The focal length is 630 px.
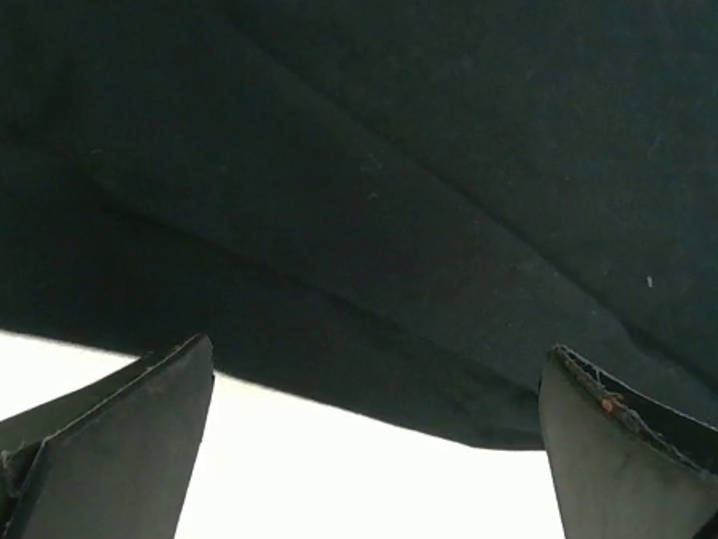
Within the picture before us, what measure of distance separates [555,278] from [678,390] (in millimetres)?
112

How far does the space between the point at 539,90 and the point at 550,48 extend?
0.013 m

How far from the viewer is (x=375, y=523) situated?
0.260m

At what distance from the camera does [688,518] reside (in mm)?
69

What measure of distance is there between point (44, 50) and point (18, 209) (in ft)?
0.127

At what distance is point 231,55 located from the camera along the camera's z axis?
16.2 cm

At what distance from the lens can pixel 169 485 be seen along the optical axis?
124 millimetres

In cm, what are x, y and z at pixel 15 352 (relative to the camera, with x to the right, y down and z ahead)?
(-9.3, 2.2, 17.4)

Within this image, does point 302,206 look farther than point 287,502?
No

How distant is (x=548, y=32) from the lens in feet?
0.631

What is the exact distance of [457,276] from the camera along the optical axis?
219 millimetres

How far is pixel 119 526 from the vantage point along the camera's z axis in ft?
0.337

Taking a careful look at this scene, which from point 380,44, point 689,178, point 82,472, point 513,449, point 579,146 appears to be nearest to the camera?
point 82,472

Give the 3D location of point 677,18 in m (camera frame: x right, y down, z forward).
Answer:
(0.108, -0.085, 0.207)

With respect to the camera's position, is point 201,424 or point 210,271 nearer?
point 201,424

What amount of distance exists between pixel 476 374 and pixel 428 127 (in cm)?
10.2

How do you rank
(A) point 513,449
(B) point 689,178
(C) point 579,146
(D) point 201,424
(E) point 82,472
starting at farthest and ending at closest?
(A) point 513,449, (B) point 689,178, (C) point 579,146, (D) point 201,424, (E) point 82,472

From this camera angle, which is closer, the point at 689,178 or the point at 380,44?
the point at 380,44

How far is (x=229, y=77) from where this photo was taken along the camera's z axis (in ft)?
0.537

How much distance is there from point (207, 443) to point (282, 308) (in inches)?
2.10

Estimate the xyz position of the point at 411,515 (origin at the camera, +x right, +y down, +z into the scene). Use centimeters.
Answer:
(2.2, 10.5, 26.6)

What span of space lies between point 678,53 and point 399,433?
17.1 cm

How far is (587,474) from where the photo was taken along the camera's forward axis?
0.349 feet
